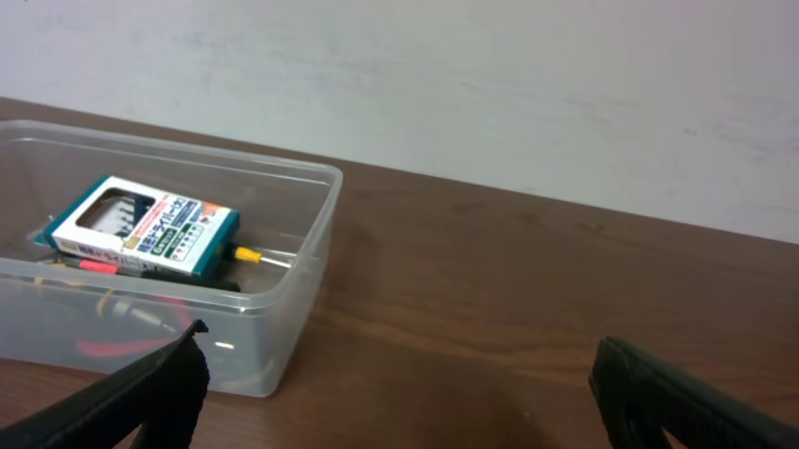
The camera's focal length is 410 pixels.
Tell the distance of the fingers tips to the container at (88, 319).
approximately 9.2 inches
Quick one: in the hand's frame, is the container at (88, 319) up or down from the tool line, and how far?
3.2 inches down
